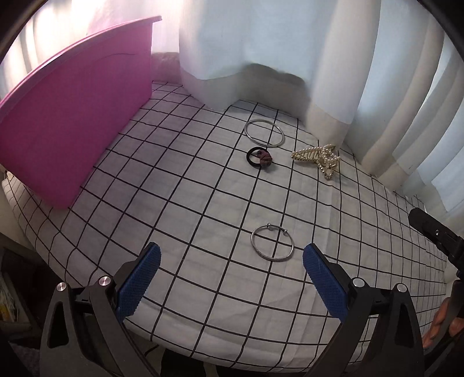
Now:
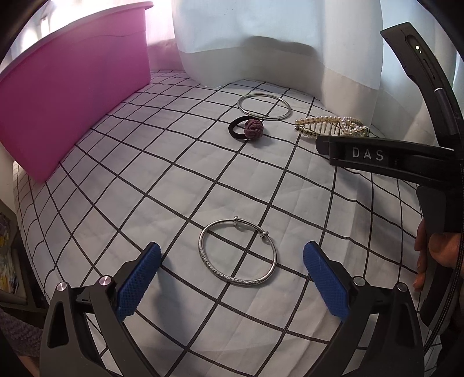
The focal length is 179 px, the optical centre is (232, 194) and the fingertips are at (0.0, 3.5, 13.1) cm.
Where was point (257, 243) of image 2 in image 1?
[281, 237]
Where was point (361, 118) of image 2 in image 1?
[335, 142]
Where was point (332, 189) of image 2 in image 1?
[316, 199]
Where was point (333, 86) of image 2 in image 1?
[316, 118]
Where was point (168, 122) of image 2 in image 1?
[194, 149]
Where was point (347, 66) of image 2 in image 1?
[330, 106]
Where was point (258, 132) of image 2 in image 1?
[269, 162]
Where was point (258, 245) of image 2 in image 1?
[282, 239]
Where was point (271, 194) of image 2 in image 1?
[283, 206]
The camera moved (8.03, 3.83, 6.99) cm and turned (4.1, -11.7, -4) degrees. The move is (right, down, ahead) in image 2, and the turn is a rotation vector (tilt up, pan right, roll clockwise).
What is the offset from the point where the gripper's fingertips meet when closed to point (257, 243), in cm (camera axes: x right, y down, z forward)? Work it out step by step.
Same point in image 1: (281, 237)
Lens distortion: small
Corrected for the turn = (281, 237) rotated by (-4.1, 11.7, 4) degrees = (321, 260)
Disparity in x = 321 − 257 = 64 px
Pixels from centre = 321 − 232 = 89 px
Depth = (focal length × move right − pixels from centre × move ahead) ÷ disparity = (179 × 8.03 − 89 × 6.99) ÷ 64 = (1437.37 − 622.11) ÷ 64 = 815.26 ÷ 64 = 12.7 cm
Right of the camera = (x − centre x) × depth ÷ focal length = (257 − 232) × 12.7 ÷ 179 = 1.8 cm
Down from the camera = (y − centre y) × depth ÷ focal length = (243 − 194) × 12.7 ÷ 179 = 3.5 cm
From the fingertips = (right, down, depth) − fingertips = (1.8, 3.5, 12.7) − (0.0, 3.5, 13.1) = (1.8, 0.0, -0.4) cm
Between the fingers? yes
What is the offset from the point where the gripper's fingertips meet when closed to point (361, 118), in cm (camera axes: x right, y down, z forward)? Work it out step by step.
Same point in image 1: (335, 142)
Lens distortion: too large to triangulate
Depth ≈ 17.6 cm
Right of the camera ≈ 17.2 cm
Down from the camera ≈ -10.1 cm
From the fingertips = (right, down, depth) − fingertips = (17.2, -10.1, 17.6) − (0.0, 3.5, 13.1) = (17.2, -13.6, 4.5) cm
Between the fingers? no
